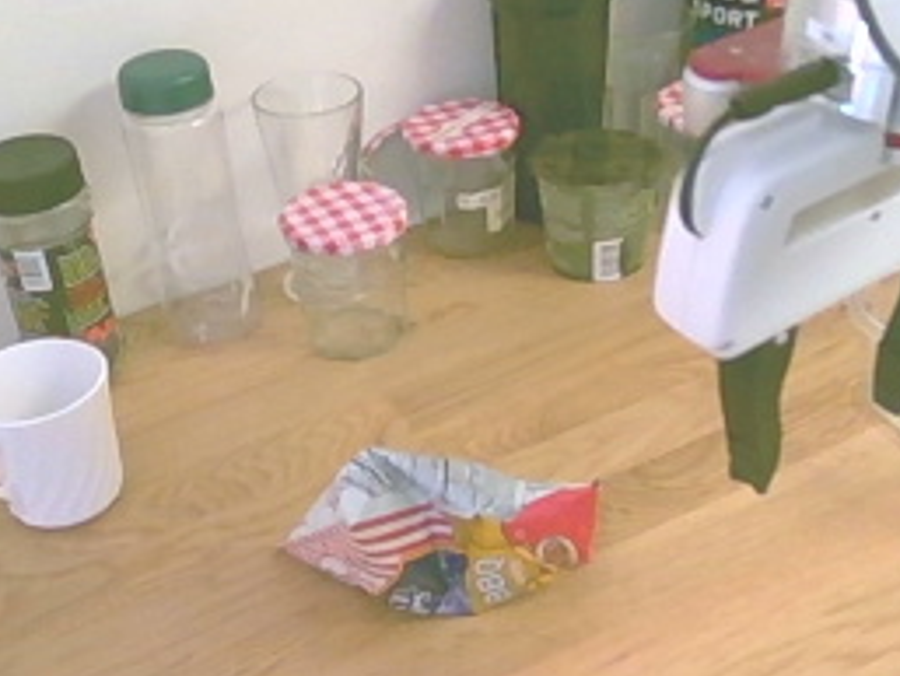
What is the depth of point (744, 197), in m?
0.454
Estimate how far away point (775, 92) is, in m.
0.456
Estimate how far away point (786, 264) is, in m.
0.486
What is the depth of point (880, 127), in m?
0.476
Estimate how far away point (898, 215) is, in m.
0.511
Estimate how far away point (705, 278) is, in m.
0.472
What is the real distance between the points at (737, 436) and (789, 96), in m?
0.159
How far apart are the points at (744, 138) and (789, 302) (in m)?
0.070
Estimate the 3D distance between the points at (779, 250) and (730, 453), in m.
0.127
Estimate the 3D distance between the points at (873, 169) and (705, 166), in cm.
7.6
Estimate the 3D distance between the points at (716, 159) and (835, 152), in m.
0.044
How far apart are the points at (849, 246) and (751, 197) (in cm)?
6.8
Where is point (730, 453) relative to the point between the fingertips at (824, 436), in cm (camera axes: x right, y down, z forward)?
-4.5, 0.7, -2.1
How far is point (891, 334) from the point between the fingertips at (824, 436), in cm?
5.3
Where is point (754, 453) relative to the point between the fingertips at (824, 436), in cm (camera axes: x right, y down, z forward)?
-3.9, 0.6, -3.8
